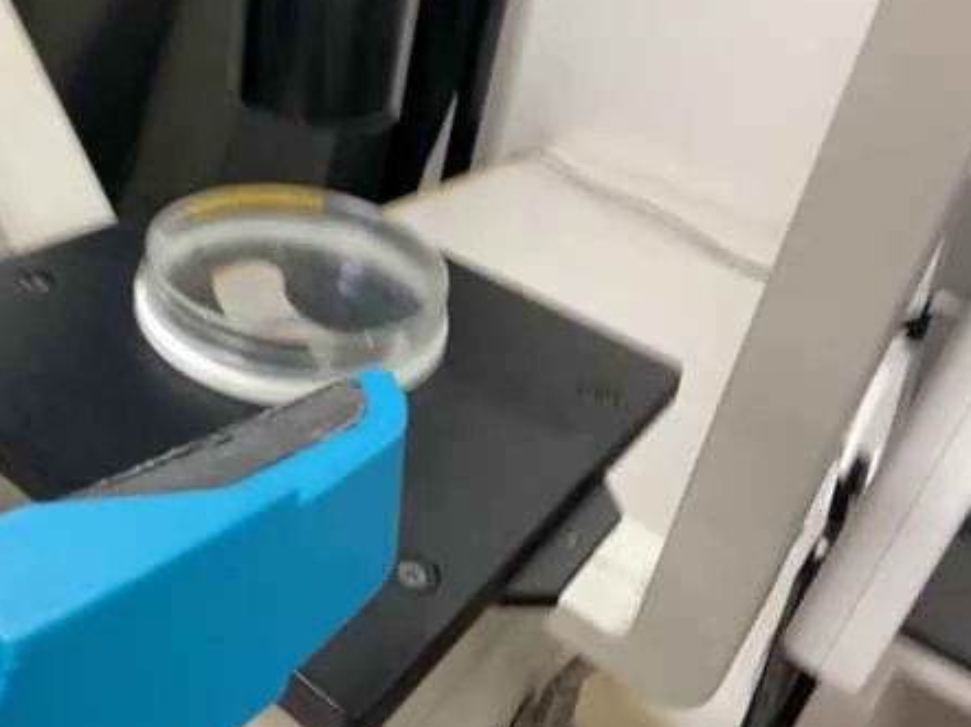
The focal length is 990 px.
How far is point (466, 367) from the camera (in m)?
0.310
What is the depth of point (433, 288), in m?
0.306
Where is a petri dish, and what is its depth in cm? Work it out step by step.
Pixel: (295, 288)
Edge pixels: (132, 295), (447, 295)
Apparent size = 447 − 132 = 315 px
Actual size ≈ 9.3 cm
Depth = focal length × actual size / apparent size = 990 × 9.3 / 315 = 29.2 cm
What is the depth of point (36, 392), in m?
0.256
